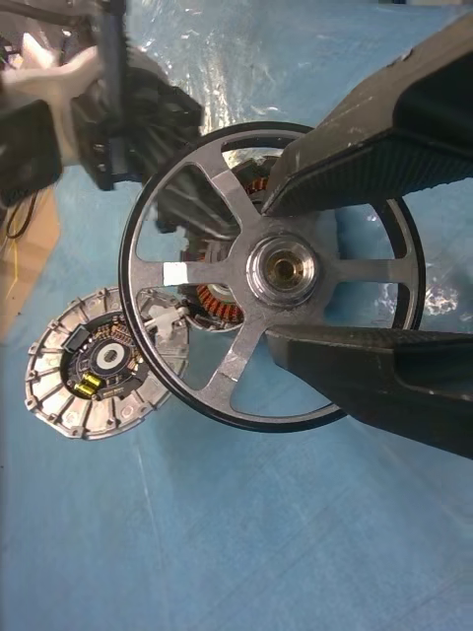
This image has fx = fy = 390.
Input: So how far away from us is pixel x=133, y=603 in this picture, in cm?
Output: 23.8
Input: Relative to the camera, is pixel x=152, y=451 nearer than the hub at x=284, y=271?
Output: No
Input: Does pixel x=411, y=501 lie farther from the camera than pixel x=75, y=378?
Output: No
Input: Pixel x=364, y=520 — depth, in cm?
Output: 14.8
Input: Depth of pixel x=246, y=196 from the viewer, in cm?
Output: 10.0
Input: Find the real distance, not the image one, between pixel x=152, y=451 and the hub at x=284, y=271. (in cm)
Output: 20.8
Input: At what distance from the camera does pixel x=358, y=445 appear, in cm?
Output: 15.7
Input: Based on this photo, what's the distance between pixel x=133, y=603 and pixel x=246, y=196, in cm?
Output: 26.3
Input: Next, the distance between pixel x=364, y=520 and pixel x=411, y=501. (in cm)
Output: 2.1
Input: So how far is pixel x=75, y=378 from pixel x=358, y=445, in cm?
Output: 12.9
